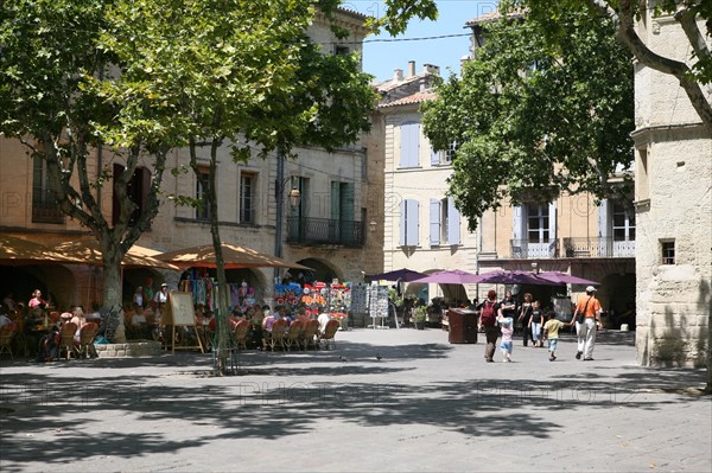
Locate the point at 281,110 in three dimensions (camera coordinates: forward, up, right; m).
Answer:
(18.09, 2.17, -1.28)

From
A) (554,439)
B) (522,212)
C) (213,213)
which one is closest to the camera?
(554,439)

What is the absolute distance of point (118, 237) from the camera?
22.4m

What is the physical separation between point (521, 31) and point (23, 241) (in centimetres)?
1516

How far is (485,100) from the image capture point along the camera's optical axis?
32.7 meters

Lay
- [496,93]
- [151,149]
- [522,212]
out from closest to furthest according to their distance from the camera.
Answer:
[151,149] → [496,93] → [522,212]

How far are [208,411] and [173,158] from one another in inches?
867

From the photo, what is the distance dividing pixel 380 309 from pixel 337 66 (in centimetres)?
1761

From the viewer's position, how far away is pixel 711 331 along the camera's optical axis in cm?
1424

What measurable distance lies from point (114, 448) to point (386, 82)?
5273cm

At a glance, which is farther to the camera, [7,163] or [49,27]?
[7,163]

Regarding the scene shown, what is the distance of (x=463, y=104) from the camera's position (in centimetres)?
3300

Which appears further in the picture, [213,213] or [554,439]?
[213,213]

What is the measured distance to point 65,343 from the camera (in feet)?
69.1

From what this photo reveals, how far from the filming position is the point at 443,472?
27.2 ft

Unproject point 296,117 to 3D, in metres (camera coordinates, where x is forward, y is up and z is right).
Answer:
(18.19, 2.06, -1.04)

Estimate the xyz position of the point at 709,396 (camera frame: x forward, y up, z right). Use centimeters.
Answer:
(1450, -222, 489)

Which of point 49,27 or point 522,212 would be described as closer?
point 49,27

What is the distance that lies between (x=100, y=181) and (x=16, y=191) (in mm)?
6438

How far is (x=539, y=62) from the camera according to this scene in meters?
31.7

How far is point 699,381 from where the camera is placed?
1712cm

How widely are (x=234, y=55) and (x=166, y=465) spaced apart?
9635 mm

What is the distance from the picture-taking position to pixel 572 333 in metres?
38.2
